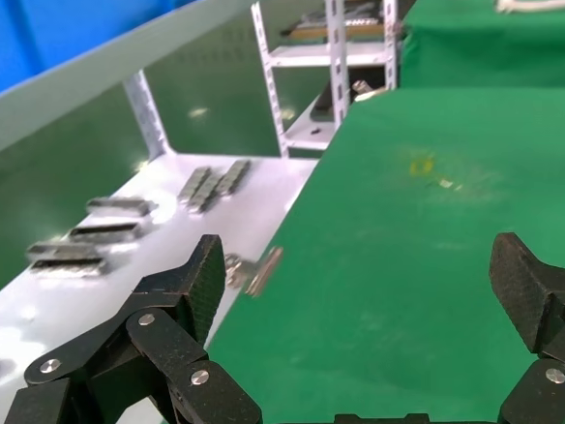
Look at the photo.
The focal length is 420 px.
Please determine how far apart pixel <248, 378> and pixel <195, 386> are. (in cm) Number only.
30.3

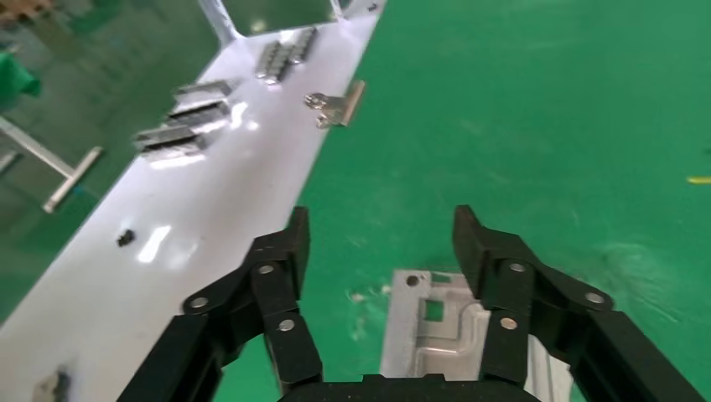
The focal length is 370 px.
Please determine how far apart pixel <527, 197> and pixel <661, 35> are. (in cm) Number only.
22.4

